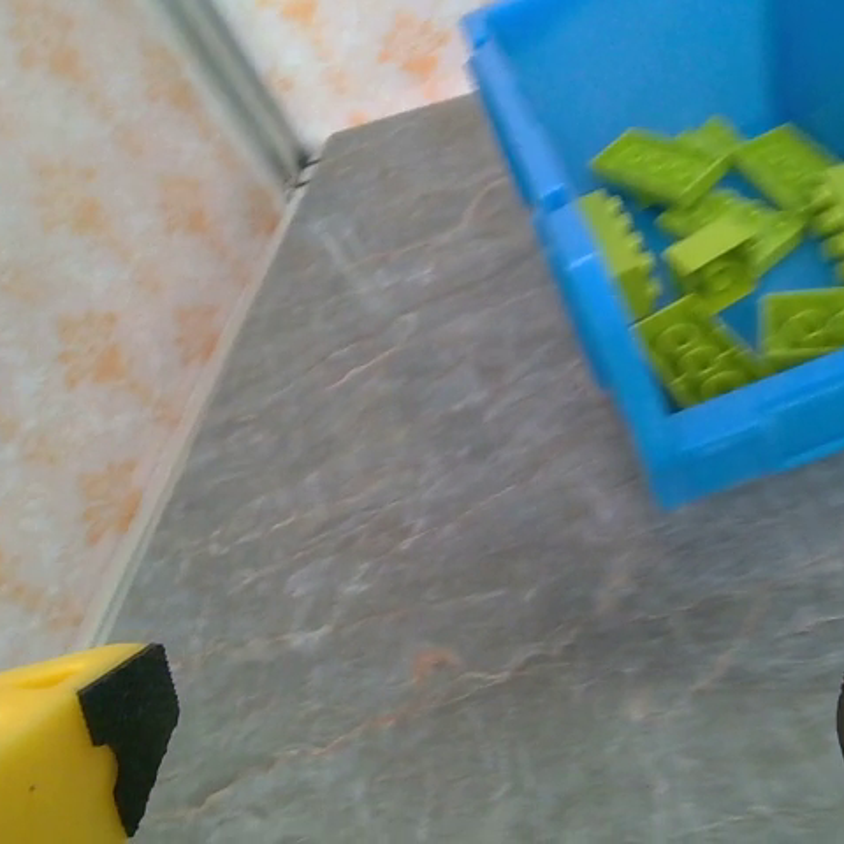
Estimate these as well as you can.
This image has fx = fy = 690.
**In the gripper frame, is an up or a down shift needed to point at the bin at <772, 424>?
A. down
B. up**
A

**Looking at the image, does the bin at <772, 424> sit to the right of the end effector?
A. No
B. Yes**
B

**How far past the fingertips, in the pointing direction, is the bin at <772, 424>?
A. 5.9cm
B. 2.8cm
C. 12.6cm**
C

